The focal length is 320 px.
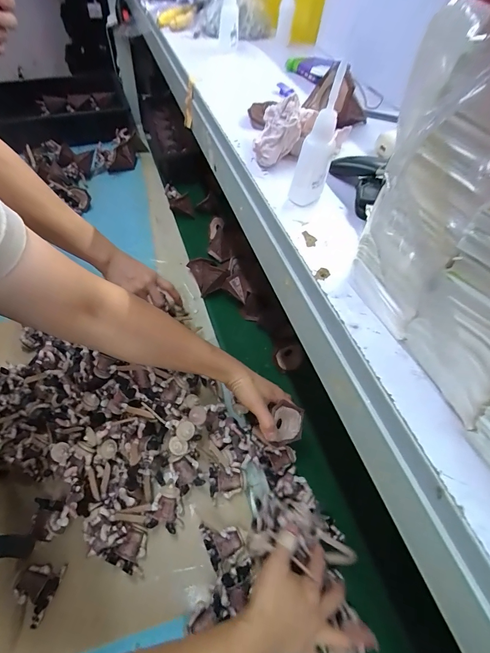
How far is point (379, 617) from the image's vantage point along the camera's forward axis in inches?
16.63

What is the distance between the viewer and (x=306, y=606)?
339 millimetres

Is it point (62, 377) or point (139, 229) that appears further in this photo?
point (139, 229)

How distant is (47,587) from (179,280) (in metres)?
0.574

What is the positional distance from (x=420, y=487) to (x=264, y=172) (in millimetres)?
284

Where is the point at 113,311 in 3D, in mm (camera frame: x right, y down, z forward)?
(-157, -16, 368)

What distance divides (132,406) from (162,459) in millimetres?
98

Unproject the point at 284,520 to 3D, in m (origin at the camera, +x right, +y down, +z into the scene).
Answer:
(0.051, 0.257, 0.415)

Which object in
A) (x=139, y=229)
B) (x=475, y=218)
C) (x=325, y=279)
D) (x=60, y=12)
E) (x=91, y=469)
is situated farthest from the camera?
(x=60, y=12)

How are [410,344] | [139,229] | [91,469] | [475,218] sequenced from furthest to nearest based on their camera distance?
1. [139,229]
2. [91,469]
3. [410,344]
4. [475,218]

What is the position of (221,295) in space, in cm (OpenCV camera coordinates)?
(-5.5, -6.3, 69.5)

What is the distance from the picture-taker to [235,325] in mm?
678

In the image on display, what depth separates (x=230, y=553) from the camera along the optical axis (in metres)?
0.410

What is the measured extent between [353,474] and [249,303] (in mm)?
359

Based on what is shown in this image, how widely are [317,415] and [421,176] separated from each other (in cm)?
46.8

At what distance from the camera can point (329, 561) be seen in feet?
1.389

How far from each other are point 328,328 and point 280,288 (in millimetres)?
70

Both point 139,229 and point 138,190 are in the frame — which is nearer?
point 139,229

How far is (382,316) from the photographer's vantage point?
219mm

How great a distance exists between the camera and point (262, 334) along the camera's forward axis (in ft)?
2.171

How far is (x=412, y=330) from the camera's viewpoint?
20.4 centimetres

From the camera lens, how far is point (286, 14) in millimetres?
527

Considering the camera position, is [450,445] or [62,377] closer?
[450,445]
